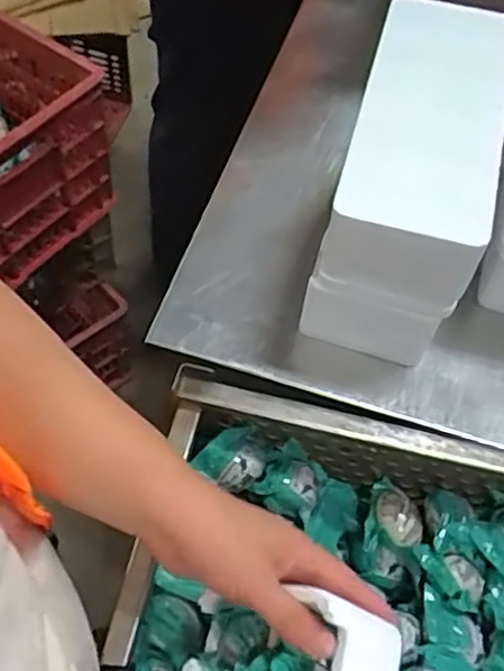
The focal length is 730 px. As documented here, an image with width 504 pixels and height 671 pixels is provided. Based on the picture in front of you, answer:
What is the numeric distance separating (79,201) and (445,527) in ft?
2.378

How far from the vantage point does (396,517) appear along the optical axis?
627mm

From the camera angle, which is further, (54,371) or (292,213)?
(292,213)

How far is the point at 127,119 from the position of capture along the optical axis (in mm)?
1943

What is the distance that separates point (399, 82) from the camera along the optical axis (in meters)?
0.756

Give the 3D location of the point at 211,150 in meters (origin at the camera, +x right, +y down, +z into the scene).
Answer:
(-0.072, -0.329, 1.293)

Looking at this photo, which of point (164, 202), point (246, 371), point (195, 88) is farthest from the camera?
point (164, 202)

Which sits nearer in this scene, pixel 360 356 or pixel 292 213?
pixel 360 356

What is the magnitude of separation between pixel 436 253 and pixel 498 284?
17.3 centimetres

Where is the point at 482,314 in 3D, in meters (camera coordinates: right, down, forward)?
(0.237, -0.021, 0.748)

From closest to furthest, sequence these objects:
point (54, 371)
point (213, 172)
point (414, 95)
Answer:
point (54, 371)
point (414, 95)
point (213, 172)

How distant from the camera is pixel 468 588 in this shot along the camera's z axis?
595 millimetres

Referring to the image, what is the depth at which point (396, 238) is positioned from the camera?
561mm

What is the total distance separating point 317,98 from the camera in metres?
0.900

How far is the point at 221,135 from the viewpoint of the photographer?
123.8cm

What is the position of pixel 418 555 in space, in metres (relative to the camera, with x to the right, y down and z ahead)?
(0.140, 0.186, 0.614)

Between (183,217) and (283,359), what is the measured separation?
0.862 metres

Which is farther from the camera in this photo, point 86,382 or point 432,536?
point 432,536

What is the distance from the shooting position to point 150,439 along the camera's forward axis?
43.9cm

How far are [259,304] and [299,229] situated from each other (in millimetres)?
112

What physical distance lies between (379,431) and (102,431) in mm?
242

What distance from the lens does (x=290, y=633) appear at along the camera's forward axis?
0.431 m
